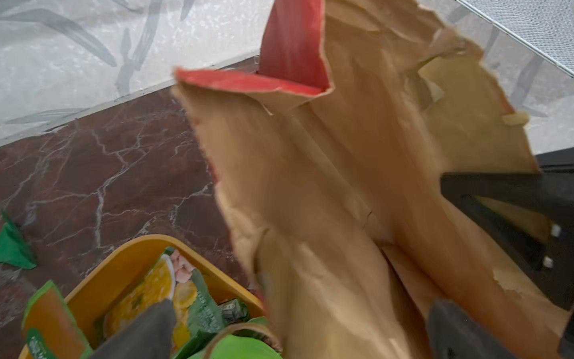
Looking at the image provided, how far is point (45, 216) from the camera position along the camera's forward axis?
0.368 metres

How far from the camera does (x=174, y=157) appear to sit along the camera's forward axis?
1.446 feet

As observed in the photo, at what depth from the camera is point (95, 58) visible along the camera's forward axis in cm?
43.6

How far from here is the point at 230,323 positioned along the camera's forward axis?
11.45 inches

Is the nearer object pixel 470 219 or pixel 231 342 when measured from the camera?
pixel 470 219

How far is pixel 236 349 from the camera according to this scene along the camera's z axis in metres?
0.240

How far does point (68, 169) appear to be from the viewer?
1.320 ft

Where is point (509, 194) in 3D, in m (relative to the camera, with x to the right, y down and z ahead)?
(0.111, 0.007, 0.129)

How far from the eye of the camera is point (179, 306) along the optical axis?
0.272 m

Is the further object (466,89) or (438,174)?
(438,174)

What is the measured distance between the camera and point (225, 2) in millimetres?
512

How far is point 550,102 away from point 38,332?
83.1 cm

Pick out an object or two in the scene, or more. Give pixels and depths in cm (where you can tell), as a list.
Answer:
- bag (333, 196)
- yellow tray (114, 278): 30.7 cm

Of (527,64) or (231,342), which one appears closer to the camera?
(231,342)

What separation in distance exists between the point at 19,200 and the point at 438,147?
0.493m

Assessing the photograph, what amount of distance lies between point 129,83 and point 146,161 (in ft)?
0.560

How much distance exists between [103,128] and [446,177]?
0.492 meters

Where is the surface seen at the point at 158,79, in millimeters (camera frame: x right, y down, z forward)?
(-250, -186, 529)
